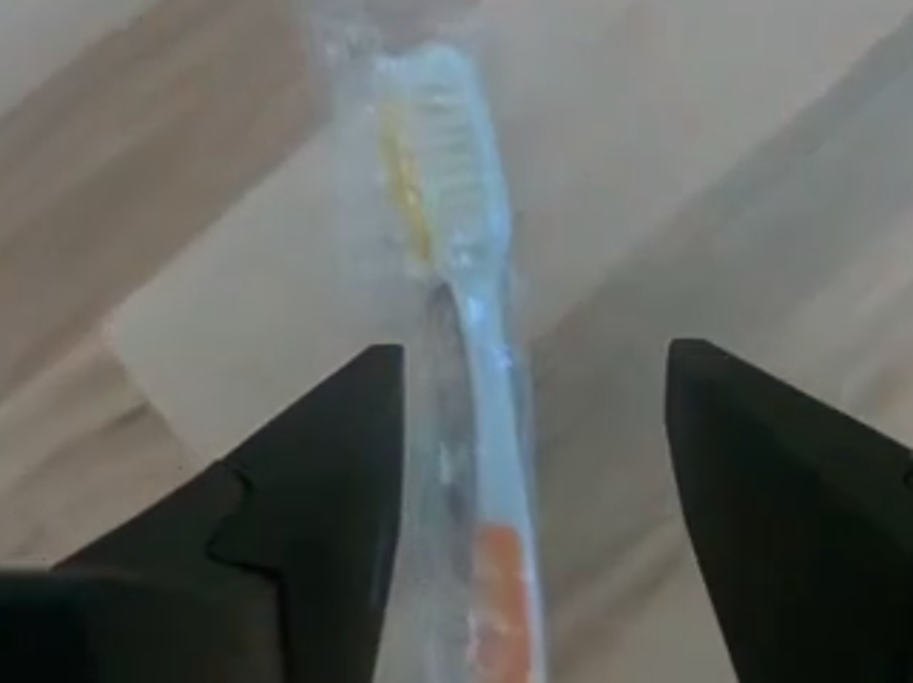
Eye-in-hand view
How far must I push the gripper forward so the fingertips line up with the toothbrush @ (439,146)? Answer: Along where the gripper points, the separation between its tips and the toothbrush @ (439,146) is 0.037 meters.
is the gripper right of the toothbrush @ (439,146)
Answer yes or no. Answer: Yes.
